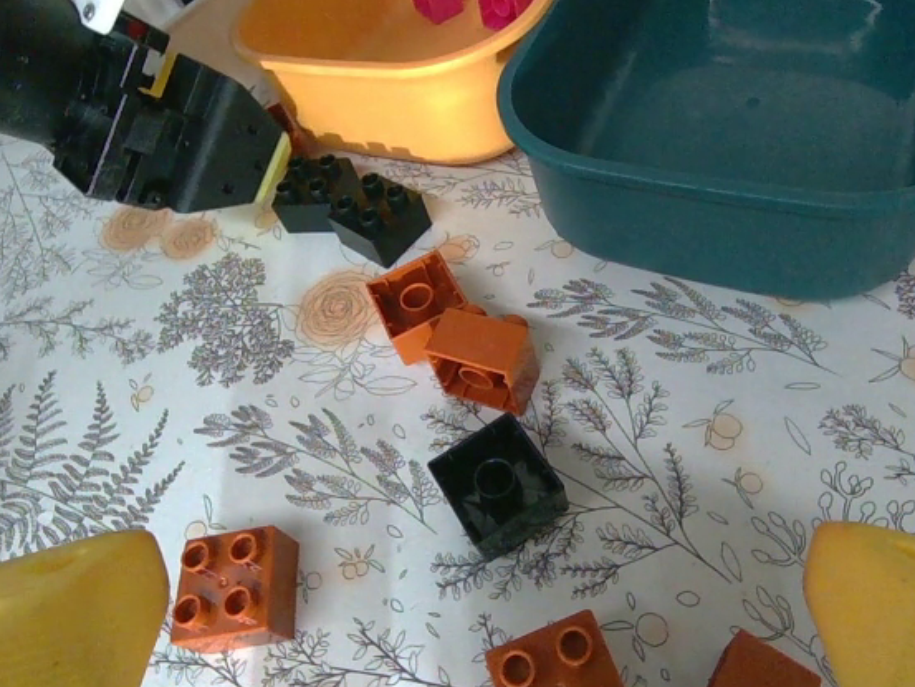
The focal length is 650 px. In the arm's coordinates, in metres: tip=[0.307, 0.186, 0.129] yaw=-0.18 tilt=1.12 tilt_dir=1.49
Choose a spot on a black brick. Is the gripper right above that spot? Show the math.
Black brick: pixel (498, 484)
Going straight down, the gripper lands at: (560, 672)
Gap right in the image ≈ -0.014 m
Gap up in the image ≈ 0.052 m
Image right, in the arm's axes = (cos(yaw), sin(yaw)) = (cos(-0.18), sin(-0.18)) = (0.984, -0.179)
Image up, in the arm's axes = (-sin(yaw), cos(yaw)) = (0.179, 0.984)
Move = gap right × image right + gap up × image up = -0.014 × (0.984, -0.179) + 0.052 × (0.179, 0.984) = (-0.004, 0.054) m
Goal = tip + move = (0.307, 0.186) + (-0.004, 0.054) = (0.303, 0.240) m
Length of the move = √((-0.004)² + 0.054²) = 0.054 m
Lined up (within 0.02 m)? 0.054 ≥ 0.02, so no
